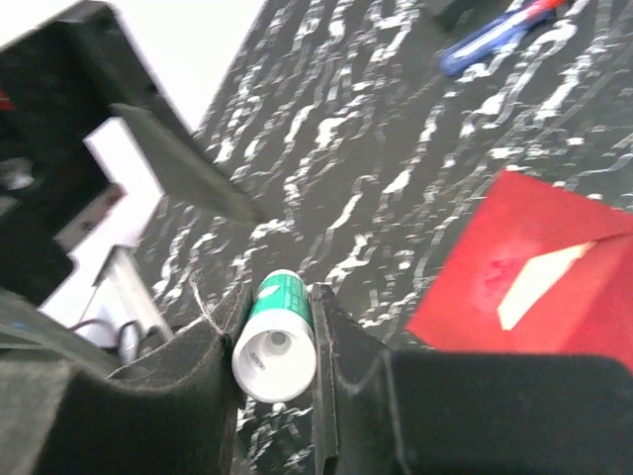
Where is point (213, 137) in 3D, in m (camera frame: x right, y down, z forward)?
(-0.160, -0.155, 0.658)

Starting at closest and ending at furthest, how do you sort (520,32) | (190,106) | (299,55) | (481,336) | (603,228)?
(603,228) < (481,336) < (520,32) < (299,55) < (190,106)

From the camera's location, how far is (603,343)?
297 millimetres

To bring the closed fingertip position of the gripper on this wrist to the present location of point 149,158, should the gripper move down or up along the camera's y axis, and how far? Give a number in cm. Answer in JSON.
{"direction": "up", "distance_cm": 6.0}

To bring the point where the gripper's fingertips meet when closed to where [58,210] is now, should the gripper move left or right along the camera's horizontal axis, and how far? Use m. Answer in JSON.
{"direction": "left", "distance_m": 0.115}

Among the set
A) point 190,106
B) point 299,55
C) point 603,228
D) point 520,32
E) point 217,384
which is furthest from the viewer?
point 190,106

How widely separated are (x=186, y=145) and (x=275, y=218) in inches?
13.05

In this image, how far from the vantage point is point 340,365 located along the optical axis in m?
0.08

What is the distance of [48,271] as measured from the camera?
20.3 centimetres

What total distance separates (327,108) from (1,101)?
391 millimetres

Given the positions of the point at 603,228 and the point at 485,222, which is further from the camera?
the point at 485,222

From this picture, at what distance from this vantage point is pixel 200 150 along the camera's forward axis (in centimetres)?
20.8

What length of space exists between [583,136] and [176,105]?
0.58 m

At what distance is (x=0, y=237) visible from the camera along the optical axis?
0.591 ft

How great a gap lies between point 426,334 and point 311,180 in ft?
0.74

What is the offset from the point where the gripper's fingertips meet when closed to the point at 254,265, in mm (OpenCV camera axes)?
(-66, 16, 389)

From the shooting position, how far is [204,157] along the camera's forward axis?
0.21 metres

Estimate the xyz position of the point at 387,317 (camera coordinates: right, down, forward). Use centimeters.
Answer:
(6.7, 7.6, 41.1)

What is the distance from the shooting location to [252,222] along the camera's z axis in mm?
218

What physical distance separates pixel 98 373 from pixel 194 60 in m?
0.62

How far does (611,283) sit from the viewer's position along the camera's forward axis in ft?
1.01

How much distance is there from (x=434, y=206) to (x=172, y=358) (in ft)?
1.17

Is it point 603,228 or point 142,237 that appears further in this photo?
point 142,237

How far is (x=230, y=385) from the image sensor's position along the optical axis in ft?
0.33

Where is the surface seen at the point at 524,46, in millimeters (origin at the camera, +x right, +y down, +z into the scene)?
(186, -171, 387)

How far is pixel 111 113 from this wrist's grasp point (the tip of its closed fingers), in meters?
0.14
